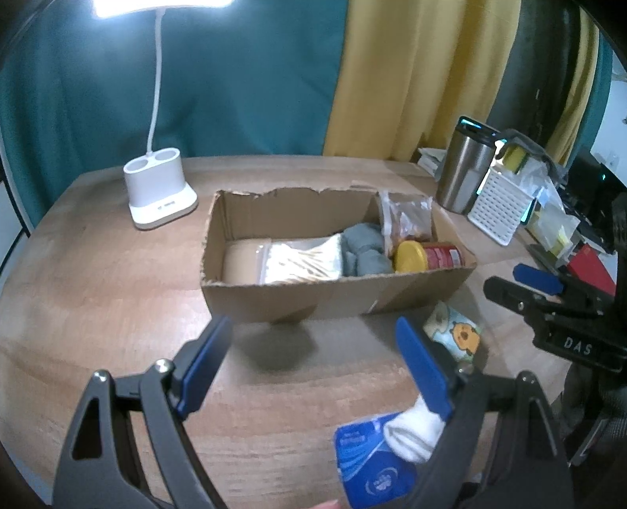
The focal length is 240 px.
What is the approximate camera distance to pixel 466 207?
391 millimetres

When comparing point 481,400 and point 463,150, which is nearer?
point 481,400

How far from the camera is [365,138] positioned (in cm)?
48.0

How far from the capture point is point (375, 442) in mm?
129

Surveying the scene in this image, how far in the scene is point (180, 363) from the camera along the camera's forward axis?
0.230 feet

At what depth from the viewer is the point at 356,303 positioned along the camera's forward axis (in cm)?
20.3

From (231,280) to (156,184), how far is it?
0.19 metres

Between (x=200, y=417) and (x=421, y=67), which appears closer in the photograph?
(x=200, y=417)

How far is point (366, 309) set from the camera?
217 millimetres

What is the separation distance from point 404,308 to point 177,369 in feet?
0.73

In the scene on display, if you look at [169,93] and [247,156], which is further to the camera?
[247,156]

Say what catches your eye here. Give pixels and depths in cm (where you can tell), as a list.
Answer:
- open cardboard box (297, 303): 18.3 cm
- blue packet (373, 465)
- yellow lid (410, 257): 22.7 cm
- cartoon animal (456, 334): 19.4 cm
- white sock (412, 433): 11.4 cm

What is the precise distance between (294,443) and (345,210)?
0.24 metres

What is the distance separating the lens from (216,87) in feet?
1.10

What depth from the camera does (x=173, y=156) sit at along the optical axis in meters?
0.29

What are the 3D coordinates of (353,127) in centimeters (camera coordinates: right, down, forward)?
(8.4, -26.6, 45.6)

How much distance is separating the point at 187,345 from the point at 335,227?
23.0cm

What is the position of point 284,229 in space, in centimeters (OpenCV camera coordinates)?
(-3.3, -2.8, 27.6)
